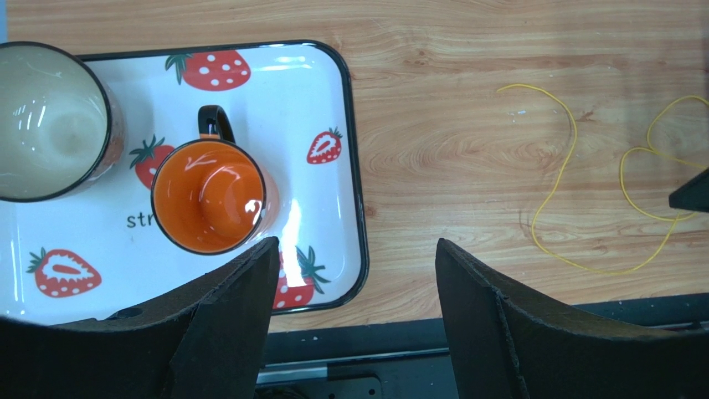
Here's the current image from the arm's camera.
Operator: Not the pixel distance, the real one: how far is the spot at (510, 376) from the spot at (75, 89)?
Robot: ~16.1 in
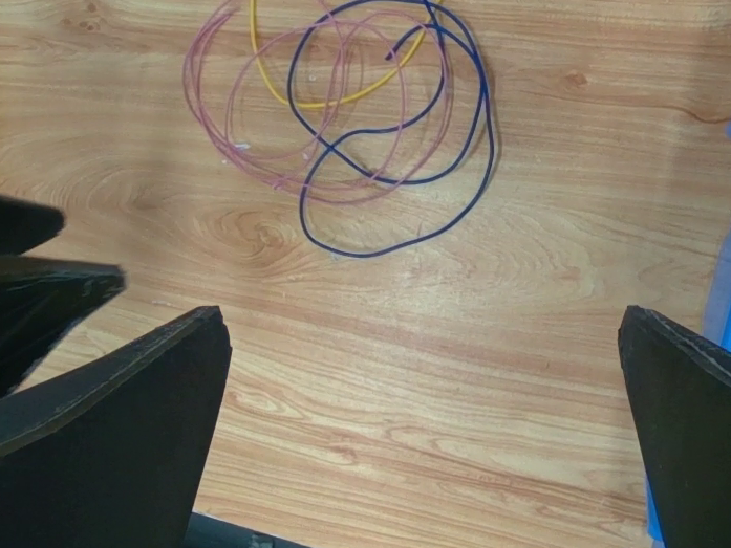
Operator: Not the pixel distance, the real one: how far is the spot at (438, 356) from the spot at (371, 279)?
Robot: ~2.0 in
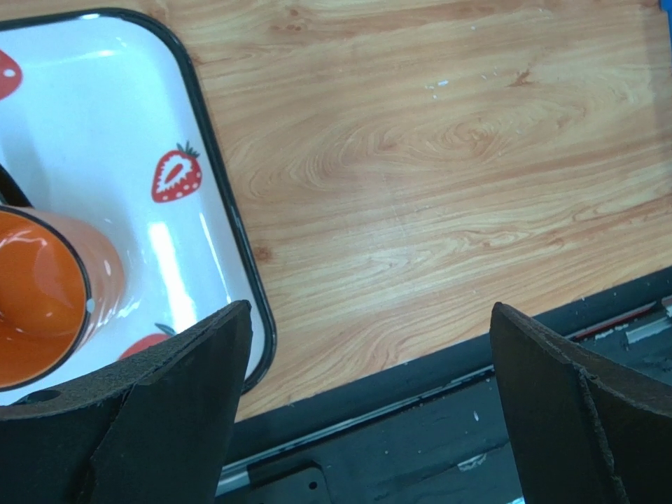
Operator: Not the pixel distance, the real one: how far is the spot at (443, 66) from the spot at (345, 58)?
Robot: ~3.2 in
